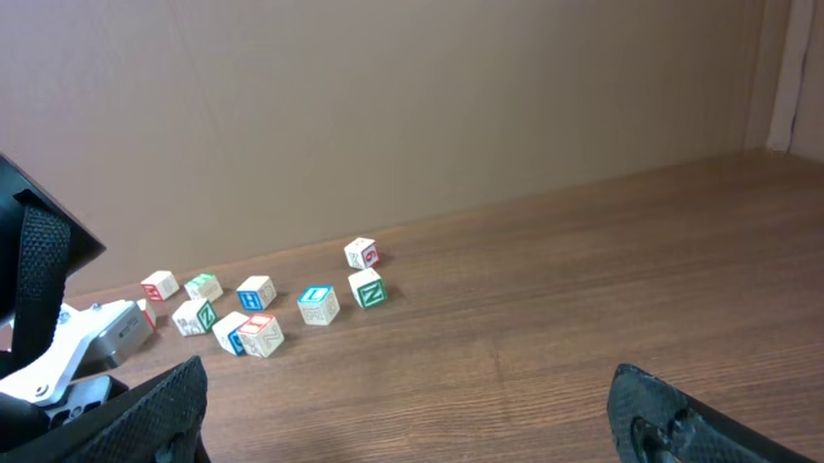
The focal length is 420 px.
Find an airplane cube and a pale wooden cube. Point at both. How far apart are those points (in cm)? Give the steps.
Airplane cube: at (255, 291), depth ≈ 48.8 cm
Pale wooden cube: at (262, 335), depth ≈ 41.2 cm
Offset in the image plane ≈ 4.7 cm
Depth offset = 48.8 - 41.2 = 7.6 cm
Total distance = √(offset in the image plane² + depth offset²) = √(4.7² + 7.6²) = 8.9 cm
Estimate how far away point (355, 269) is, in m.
0.54
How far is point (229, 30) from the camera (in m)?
0.53
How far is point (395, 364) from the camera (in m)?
0.37
